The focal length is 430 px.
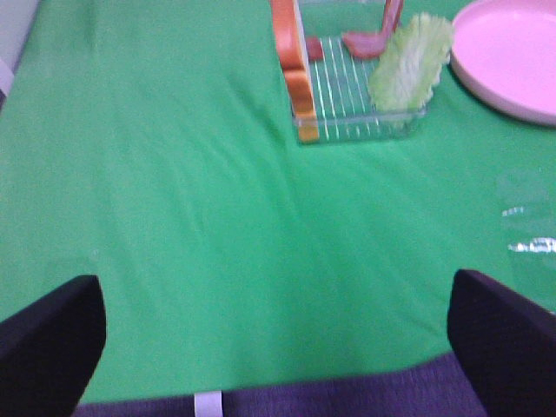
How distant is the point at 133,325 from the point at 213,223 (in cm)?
10.9

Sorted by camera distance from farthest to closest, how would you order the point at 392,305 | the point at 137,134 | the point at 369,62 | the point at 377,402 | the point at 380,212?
1. the point at 369,62
2. the point at 137,134
3. the point at 380,212
4. the point at 392,305
5. the point at 377,402

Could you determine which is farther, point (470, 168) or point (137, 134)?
point (137, 134)

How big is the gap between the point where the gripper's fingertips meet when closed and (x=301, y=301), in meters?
0.248

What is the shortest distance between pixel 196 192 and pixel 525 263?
0.302 metres

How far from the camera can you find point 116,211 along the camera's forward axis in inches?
16.29

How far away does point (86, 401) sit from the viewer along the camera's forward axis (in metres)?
0.326

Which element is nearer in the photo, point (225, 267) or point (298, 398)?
point (298, 398)

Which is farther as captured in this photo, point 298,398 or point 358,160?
point 358,160

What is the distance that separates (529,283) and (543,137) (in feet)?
0.542

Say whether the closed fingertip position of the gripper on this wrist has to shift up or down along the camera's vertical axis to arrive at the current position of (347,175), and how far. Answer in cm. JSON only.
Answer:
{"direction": "up", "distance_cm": 4.6}

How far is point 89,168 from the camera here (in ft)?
1.453

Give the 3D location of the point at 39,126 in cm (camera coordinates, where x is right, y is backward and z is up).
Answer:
(-26.1, -47.8, 7.0)

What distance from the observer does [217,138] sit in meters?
0.458

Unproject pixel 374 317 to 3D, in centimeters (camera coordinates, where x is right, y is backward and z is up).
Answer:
(8.0, -35.1, -10.4)

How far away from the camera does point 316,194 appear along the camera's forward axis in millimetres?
415

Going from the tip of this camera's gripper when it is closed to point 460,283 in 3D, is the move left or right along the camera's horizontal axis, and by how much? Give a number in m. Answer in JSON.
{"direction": "right", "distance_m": 0.049}

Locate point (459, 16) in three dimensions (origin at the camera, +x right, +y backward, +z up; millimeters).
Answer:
(216, -511, 205)

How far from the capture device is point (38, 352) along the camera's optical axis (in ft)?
0.293

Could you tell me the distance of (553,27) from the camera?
20.51 inches

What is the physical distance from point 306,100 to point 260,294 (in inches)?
7.00

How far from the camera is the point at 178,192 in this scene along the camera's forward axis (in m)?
0.423

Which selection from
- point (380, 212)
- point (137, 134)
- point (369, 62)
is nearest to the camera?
point (380, 212)

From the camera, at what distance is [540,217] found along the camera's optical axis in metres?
0.393

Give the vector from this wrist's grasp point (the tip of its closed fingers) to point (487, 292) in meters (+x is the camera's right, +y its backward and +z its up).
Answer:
(0.050, 0.019, 0.007)

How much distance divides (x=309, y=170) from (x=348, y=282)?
4.76 inches

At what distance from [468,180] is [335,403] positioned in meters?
0.240
